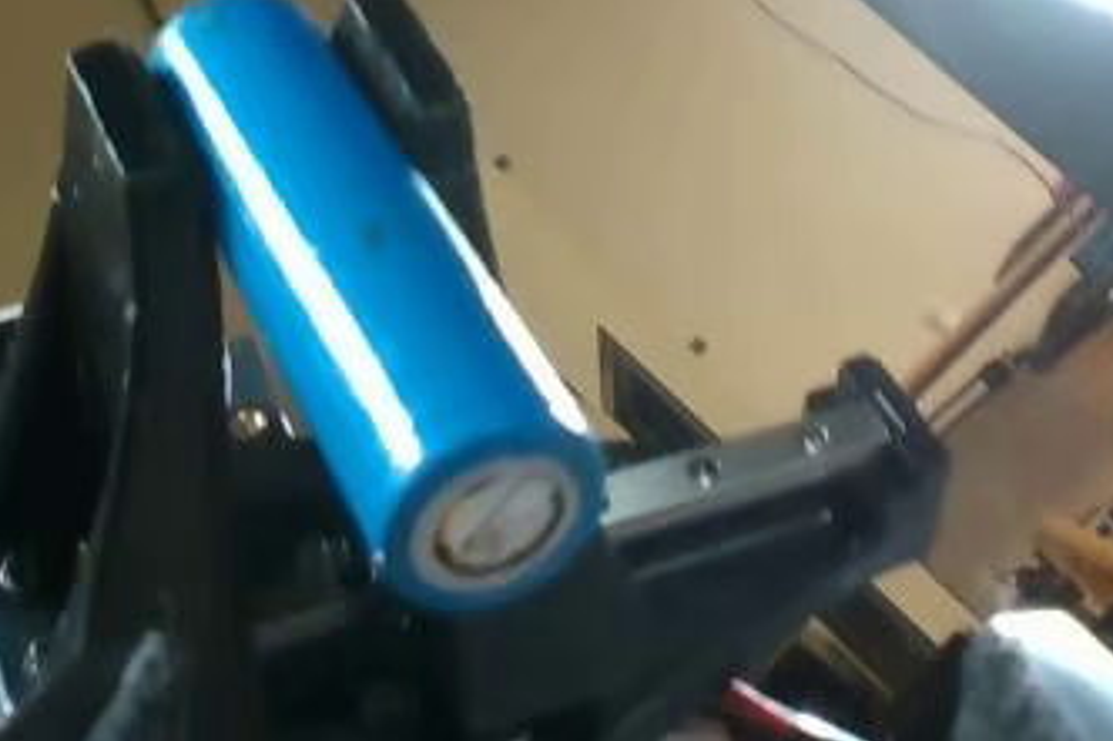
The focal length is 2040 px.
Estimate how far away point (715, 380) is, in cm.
335.3
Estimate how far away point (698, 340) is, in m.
3.381
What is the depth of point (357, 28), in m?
0.190
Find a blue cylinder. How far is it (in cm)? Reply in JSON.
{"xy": [464, 457], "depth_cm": 14.4}
